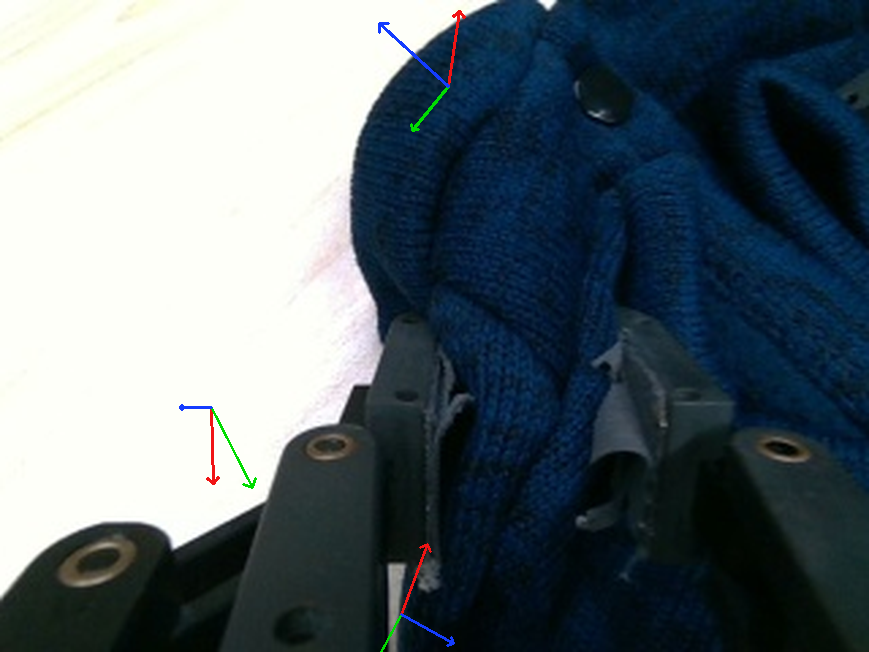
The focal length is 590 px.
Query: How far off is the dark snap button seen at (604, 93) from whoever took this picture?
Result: About 9.5 cm
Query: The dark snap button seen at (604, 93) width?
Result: About 1.0 cm
